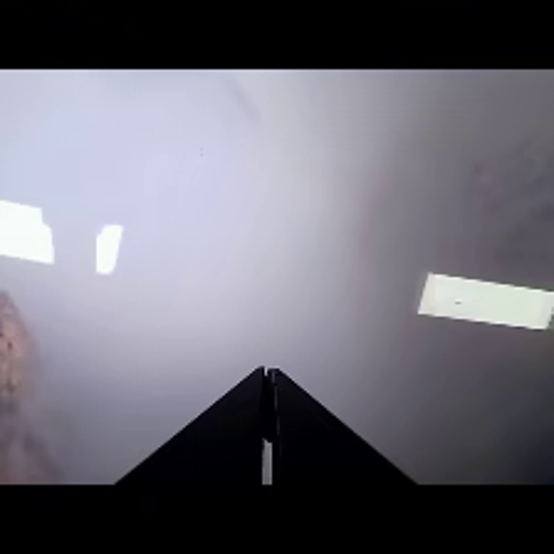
Distance, the spot at x=488, y=468 to the spot at x=461, y=236?
A: 21.4 cm
B: 12.4 cm
Answer:
A
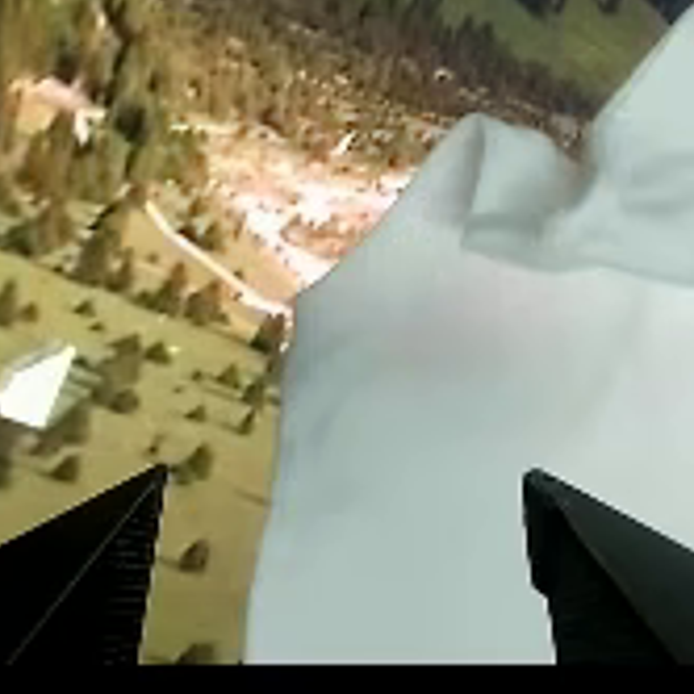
Distance, the spot at x=211, y=553 to the spot at x=202, y=206?
A: 12.0 cm
B: 22.7 cm
Answer:
A
